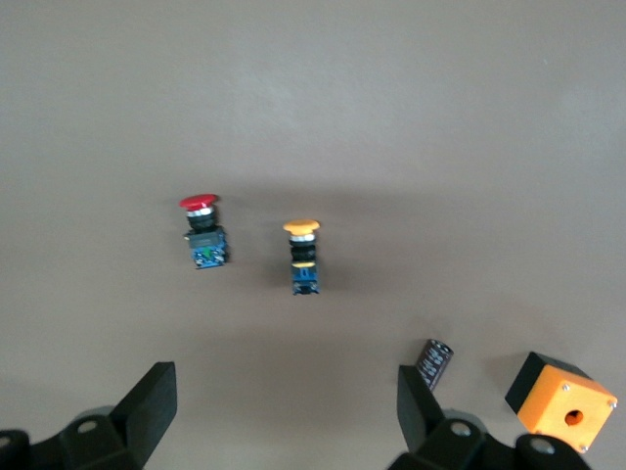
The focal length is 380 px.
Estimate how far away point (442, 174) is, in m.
0.423
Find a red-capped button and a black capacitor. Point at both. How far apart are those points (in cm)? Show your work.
Red-capped button: pixel (201, 229), depth: about 41.5 cm
Black capacitor: pixel (435, 363), depth: about 45.1 cm
Difference across the image: about 31.2 cm
Depth difference = 45.1 - 41.5 = 3.6 cm
Straight-line distance = sqrt(difference across the image^2 + depth difference^2) = sqrt(31.2^2 + 3.6^2) = 31.4 cm
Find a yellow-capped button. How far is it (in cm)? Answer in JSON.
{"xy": [302, 256], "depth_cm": 41.7}
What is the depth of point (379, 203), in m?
0.430
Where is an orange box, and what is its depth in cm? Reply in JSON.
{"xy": [562, 406], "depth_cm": 42.6}
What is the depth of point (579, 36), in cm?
39.1
